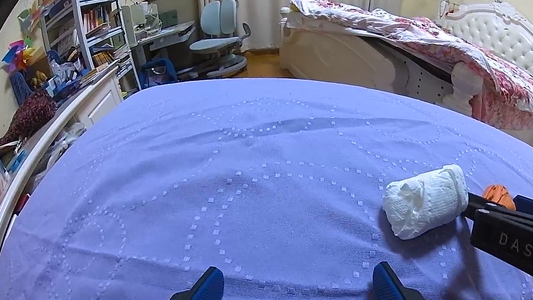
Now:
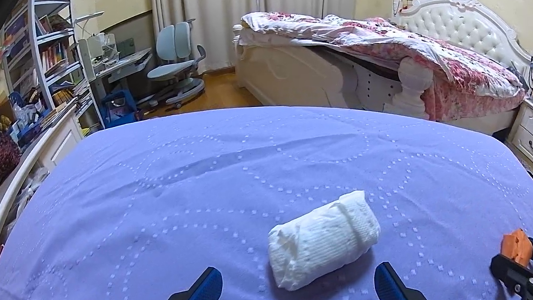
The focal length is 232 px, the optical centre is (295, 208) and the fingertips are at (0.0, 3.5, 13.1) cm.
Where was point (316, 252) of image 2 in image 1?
[435, 205]
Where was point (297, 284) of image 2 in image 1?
[417, 232]
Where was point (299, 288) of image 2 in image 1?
[416, 236]
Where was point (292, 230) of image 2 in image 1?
[417, 184]
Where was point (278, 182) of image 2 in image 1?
[374, 150]
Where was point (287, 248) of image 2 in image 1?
[411, 200]
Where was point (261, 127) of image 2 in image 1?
[344, 101]
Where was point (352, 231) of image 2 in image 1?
[456, 194]
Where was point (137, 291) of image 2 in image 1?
[233, 235]
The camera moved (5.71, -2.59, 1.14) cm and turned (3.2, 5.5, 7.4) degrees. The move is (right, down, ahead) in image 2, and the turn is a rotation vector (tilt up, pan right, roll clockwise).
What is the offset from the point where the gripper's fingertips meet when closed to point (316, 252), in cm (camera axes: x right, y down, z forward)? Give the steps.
In image 1: (435, 205)
Lens distortion: too large to triangulate
Estimated depth ≈ 10.9 cm
Right of the camera = (x − centre x) × depth / focal length = (316 − 295) × 10.9 / 232 = 1.0 cm
Down from the camera = (y − centre y) × depth / focal length = (252 − 208) × 10.9 / 232 = 2.1 cm
Offset = (right, down, depth) − fingertips = (1.0, 2.1, 10.9) − (0.0, 3.5, 13.1) = (1.0, -1.4, -2.2) cm
Between the fingers? no
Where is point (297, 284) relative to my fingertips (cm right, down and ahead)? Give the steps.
In image 1: (417, 232)
Lens distortion: too large to triangulate
Estimated depth ≈ 11.2 cm
Right of the camera = (x − centre x) × depth / focal length = (297 − 295) × 11.2 / 232 = 0.1 cm
Down from the camera = (y − centre y) × depth / focal length = (284 − 208) × 11.2 / 232 = 3.7 cm
Offset = (right, down, depth) − fingertips = (0.1, 3.7, 11.2) − (0.0, 3.5, 13.1) = (0.1, 0.2, -1.9) cm
Between the fingers? yes
